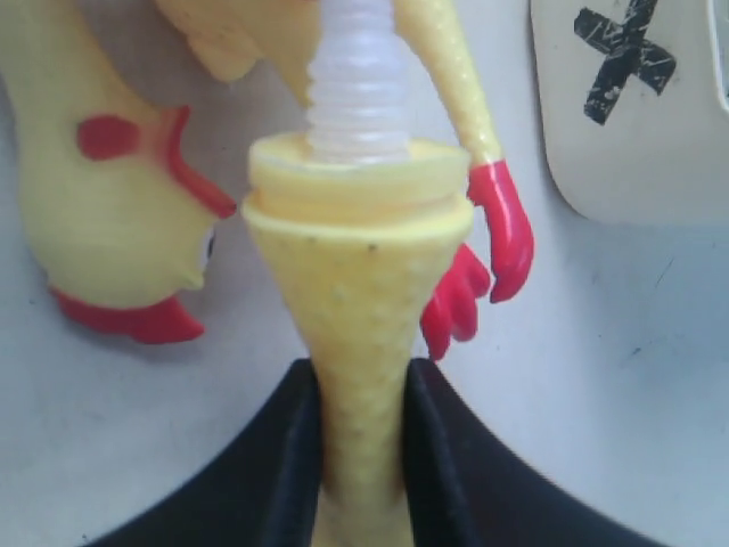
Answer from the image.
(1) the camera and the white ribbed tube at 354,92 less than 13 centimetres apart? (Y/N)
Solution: Y.
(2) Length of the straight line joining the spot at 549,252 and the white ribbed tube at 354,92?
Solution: Looks like 24.1 centimetres.
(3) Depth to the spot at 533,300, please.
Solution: I'd estimate 29.6 centimetres.
